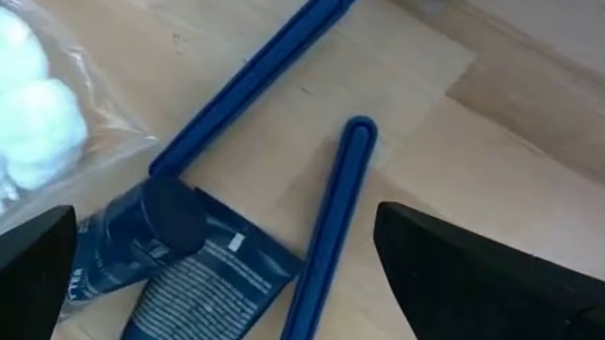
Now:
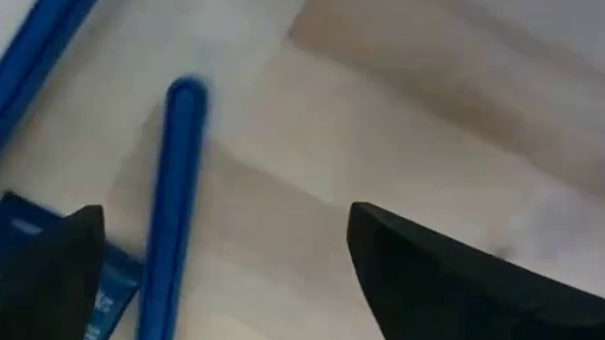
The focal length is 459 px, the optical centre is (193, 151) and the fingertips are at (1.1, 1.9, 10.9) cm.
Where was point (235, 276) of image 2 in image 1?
[376, 279]
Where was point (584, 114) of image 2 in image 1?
out of view
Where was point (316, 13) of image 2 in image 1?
[475, 79]
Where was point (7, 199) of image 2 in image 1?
[197, 192]
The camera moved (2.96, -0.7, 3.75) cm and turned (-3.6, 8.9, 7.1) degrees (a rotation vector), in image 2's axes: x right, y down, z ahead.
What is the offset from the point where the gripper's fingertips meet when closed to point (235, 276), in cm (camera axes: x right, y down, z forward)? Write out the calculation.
In image 1: (376, 279)
Lens distortion: small
Without the rotation = (376, 279) rotated by (3.6, -8.9, -7.1) degrees = (307, 225)
Disparity in x = 307 - 235 = 72 px
Pixels from centre = 307 - 193 = 114 px
Depth = (focal length * move right - pixels from centre * move ahead) / disparity = (459 * 2.96 - 114 * 3.75) / 72 = (1358.64 - 427.5) / 72 = 931.14 / 72 = 12.9 cm
Right of the camera = (x - centre x) * depth / focal length = (235 - 193) * 12.9 / 459 = 1.2 cm
Down from the camera = (y - centre y) * depth / focal length = (276 - 151) * 12.9 / 459 = 3.5 cm
From the fingertips = (right, down, depth) - fingertips = (1.2, 3.5, 12.9) - (1.1, 1.9, 10.9) = (0.1, 1.6, 2.0) cm
Would closing now pinch that exact spot? no
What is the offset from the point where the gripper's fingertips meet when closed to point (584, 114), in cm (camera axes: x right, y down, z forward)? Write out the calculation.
In image 1: out of view, so can't triangulate
Depth by eye ≈ 10.2 cm
Right of the camera = (x - centre x) * depth / focal length = (584 - 193) * 10.2 / 459 = 8.7 cm
Down from the camera = (y - centre y) * depth / focal length = (114 - 151) * 10.2 / 459 = -0.8 cm
From the fingertips = (right, down, depth) - fingertips = (8.7, -0.8, 10.2) - (1.1, 1.9, 10.9) = (7.6, -2.7, -0.7) cm
Would closing now pinch that exact spot? no
